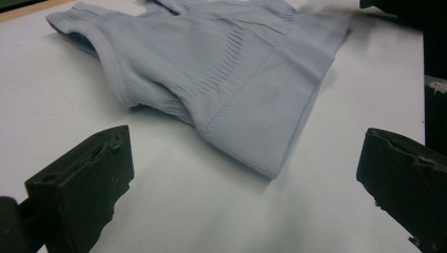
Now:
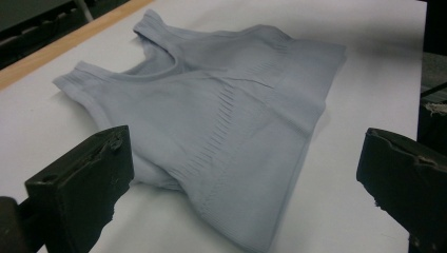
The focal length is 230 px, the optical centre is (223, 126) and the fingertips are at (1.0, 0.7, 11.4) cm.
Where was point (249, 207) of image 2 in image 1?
[257, 132]
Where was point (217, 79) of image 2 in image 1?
[227, 20]
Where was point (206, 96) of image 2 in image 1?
[214, 33]
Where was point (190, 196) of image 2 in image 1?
[193, 115]
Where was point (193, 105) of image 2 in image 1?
[200, 39]
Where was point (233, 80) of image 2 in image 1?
[243, 23]
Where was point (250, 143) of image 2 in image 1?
[258, 81]
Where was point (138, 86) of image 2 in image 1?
[143, 19]
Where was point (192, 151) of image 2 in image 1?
[197, 77]
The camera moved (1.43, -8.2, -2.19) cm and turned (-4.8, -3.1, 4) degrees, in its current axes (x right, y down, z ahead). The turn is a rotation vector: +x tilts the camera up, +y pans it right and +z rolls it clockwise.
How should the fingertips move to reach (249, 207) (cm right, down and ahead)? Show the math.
In image 1: (257, 132)
Lens distortion: small
Corrected for the turn = (257, 132) rotated by (4.8, 3.1, -4) degrees = (270, 110)
Shift in y = 110 − 207 = -97 px
Pixels from centre = 110 − 126 = -16 px
Depth = (focal length × move down − pixels from centre × move ahead) ÷ shift = (230 × (-8.2) − (-16) × (-2.19)) ÷ (-97) = (-1886 − 35.04) ÷ (-97) = -1921.04 ÷ (-97) = 19.8 cm
Right of the camera = (x − centre x) × depth ÷ focal length = (249 − 223) × 19.8 ÷ 230 = 2.2 cm
Down from the camera = (y − centre y) × depth ÷ focal length = (207 − 126) × 19.8 ÷ 230 = 7.0 cm
From the fingertips = (right, down, depth) − fingertips = (2.2, 7.0, 19.8) − (1.0, 0.7, 11.4) = (1.2, 6.3, 8.4) cm
If I closed now, would that point be between the fingertips? no
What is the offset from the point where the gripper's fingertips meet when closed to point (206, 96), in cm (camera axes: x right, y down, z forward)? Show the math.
In image 1: (214, 33)
Lens distortion: small
Corrected for the turn = (214, 33) rotated by (4.8, 3.1, -4) degrees = (219, 10)
Shift in y = 10 − 96 = -86 px
Pixels from centre = 10 − 126 = -116 px
Depth = (focal length × move down − pixels from centre × move ahead) ÷ shift = (230 × (-8.2) − (-116) × (-2.19)) ÷ (-86) = (-1886 − 254.04) ÷ (-86) = -2140.04 ÷ (-86) = 24.9 cm
Right of the camera = (x − centre x) × depth ÷ focal length = (206 − 223) × 24.9 ÷ 230 = -1.8 cm
Down from the camera = (y − centre y) × depth ÷ focal length = (96 − 126) × 24.9 ÷ 230 = -3.2 cm
From the fingertips = (right, down, depth) − fingertips = (-1.8, -3.2, 24.9) − (1.0, 0.7, 11.4) = (-2.8, -3.9, 13.5) cm
If I closed now, would that point be between the fingertips? no
